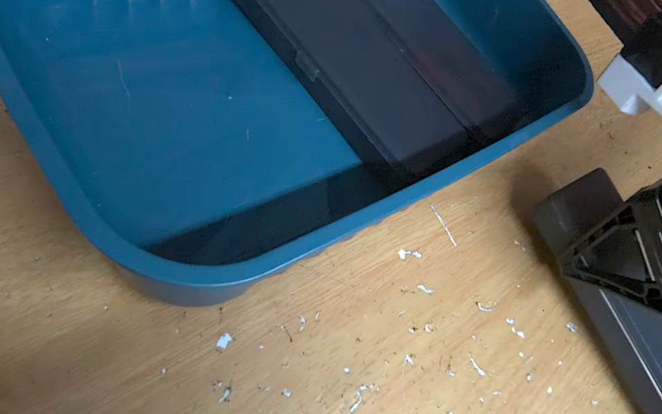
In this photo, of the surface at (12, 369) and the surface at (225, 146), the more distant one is the surface at (225, 146).
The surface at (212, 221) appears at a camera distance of 10.1 in.
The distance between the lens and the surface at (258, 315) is 9.6 in.
